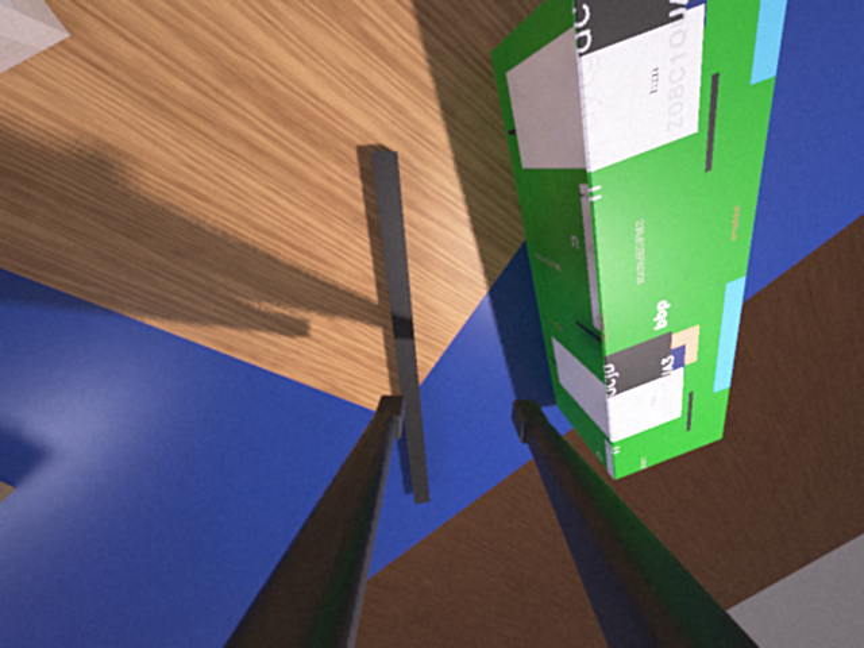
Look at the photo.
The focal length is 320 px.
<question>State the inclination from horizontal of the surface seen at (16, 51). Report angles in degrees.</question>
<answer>90 degrees</answer>
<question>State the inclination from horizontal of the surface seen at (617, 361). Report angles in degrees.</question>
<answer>0 degrees</answer>
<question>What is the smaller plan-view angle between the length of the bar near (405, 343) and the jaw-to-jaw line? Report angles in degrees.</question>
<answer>85 degrees</answer>
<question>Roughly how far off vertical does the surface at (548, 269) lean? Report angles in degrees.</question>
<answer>0 degrees</answer>
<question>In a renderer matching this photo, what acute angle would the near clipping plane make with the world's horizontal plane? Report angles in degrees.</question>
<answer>27 degrees</answer>
